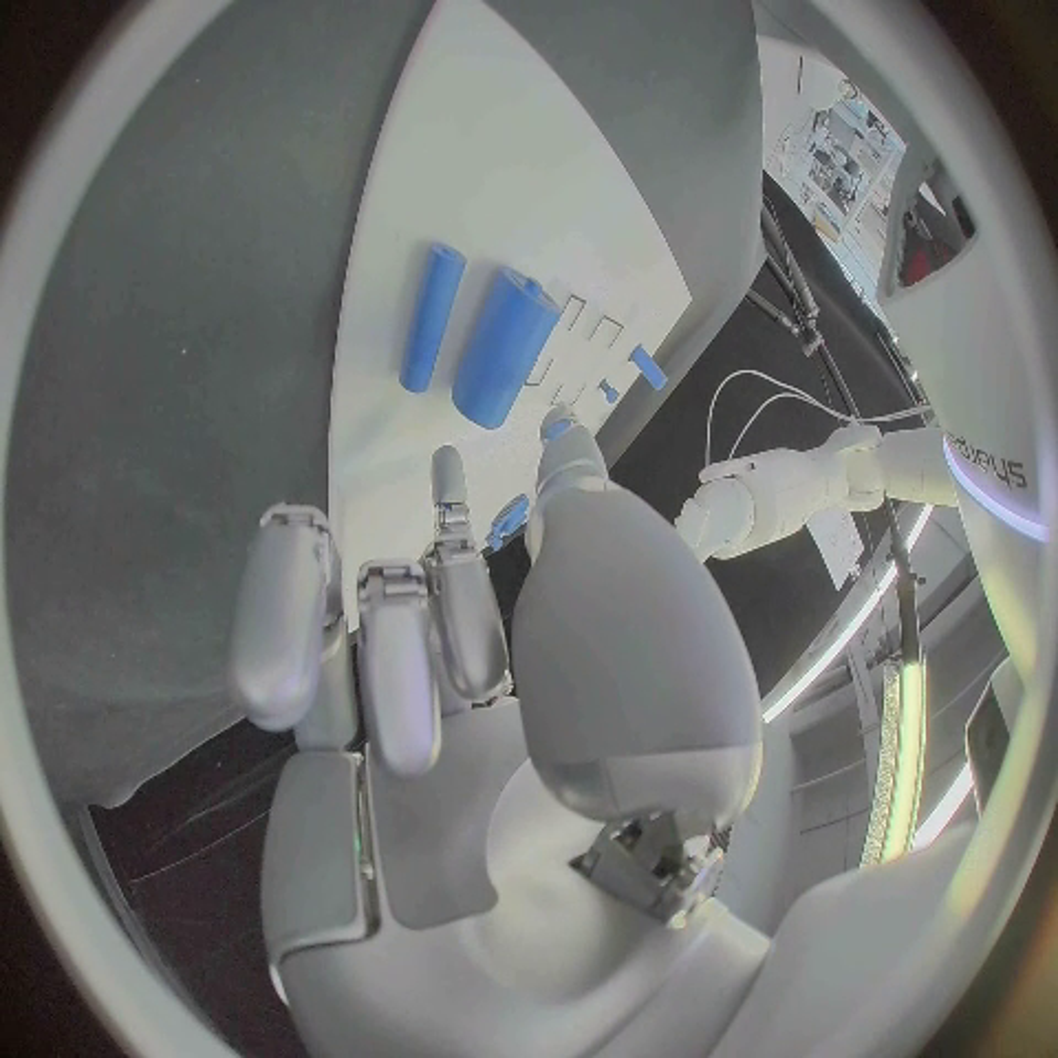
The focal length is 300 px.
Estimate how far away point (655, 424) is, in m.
0.76
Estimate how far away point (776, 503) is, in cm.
30.9
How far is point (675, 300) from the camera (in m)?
0.27
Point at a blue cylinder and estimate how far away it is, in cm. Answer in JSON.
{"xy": [516, 320], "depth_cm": 11.4}
